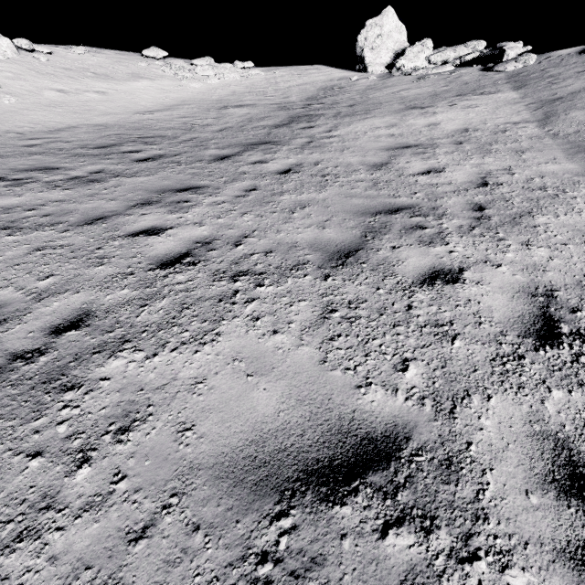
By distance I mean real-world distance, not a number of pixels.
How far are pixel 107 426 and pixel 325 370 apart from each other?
1.65 metres

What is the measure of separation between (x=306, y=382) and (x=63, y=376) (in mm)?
1996

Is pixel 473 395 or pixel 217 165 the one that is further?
pixel 217 165

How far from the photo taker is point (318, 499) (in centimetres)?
171

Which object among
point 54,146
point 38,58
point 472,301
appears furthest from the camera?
point 38,58

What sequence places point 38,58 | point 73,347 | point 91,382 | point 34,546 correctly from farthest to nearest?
point 38,58 → point 73,347 → point 91,382 → point 34,546

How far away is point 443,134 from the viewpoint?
8578mm

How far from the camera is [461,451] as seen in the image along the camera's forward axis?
1904 mm

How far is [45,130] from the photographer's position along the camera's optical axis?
10.7m

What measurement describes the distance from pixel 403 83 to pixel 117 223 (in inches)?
628

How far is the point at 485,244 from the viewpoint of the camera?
3873mm

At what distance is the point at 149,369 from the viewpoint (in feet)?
8.00

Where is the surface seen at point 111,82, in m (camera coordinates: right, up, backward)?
(-9.97, 11.59, -16.16)

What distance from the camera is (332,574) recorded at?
4.79 feet

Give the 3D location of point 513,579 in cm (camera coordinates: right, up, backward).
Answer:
(109, -142, -144)

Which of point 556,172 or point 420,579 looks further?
point 556,172

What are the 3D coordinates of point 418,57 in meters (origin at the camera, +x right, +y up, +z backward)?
(7.24, 13.55, -16.84)

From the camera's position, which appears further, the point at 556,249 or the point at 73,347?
the point at 556,249

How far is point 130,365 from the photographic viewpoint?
2.48 metres

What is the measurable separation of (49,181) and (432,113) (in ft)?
37.4

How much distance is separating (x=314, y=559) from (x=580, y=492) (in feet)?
5.27

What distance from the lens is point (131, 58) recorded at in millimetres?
19969

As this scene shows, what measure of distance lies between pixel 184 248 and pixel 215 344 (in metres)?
1.97
